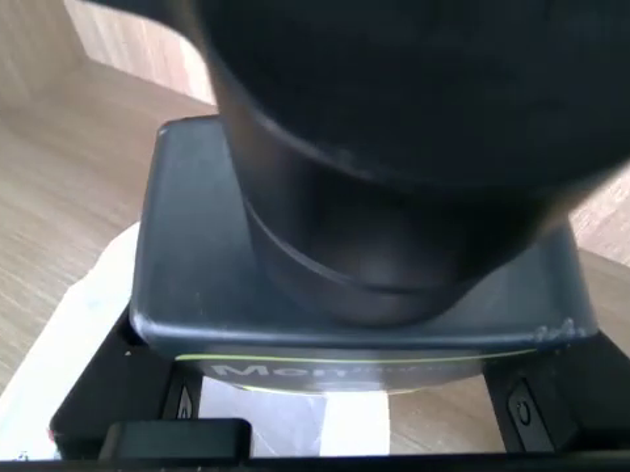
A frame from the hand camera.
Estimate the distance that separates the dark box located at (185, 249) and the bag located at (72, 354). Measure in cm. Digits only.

27

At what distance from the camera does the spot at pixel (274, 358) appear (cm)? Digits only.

8

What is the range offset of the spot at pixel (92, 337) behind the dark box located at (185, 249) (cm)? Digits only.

22

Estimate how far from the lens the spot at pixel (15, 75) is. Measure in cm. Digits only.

48

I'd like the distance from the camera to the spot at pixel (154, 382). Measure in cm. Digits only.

8

